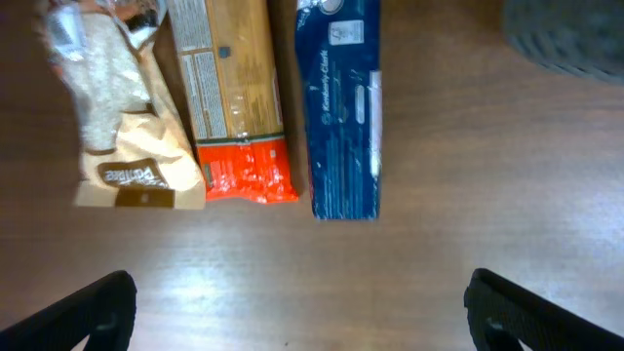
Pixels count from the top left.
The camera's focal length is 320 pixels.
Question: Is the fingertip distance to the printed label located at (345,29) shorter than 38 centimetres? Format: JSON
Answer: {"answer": true}

